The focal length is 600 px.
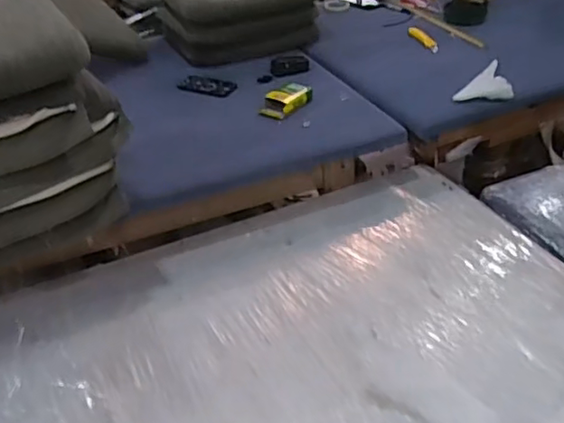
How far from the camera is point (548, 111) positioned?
5.634 ft

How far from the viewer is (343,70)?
1.713 metres

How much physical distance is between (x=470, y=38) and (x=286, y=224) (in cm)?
93.4

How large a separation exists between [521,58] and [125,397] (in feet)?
4.444

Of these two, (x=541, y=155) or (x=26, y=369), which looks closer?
(x=26, y=369)

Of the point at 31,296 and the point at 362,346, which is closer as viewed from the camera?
the point at 362,346

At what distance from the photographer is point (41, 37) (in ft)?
3.284

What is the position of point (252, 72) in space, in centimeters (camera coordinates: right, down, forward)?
(-8.5, -40.2, 173.5)

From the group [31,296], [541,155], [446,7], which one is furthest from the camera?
[541,155]

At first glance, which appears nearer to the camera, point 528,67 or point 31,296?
point 31,296

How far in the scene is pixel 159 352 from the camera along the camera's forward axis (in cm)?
108.0

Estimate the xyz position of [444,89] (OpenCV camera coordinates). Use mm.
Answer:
(429, -324, 1585)

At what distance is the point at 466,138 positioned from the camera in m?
1.541

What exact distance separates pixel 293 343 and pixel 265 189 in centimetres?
46.2

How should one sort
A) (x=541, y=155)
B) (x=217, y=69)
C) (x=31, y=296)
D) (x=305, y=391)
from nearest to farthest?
(x=305, y=391) < (x=31, y=296) < (x=217, y=69) < (x=541, y=155)

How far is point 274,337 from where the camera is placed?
1090 mm

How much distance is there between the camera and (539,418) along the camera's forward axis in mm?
906

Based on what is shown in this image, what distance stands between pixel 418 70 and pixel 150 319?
1.045m

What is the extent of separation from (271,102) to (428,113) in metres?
0.395

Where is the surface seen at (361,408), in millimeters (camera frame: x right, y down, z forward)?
(128, 319, 972)

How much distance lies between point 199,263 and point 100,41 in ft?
2.961

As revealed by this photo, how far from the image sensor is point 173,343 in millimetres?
1096

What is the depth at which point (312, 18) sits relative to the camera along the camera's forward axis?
5.930 feet
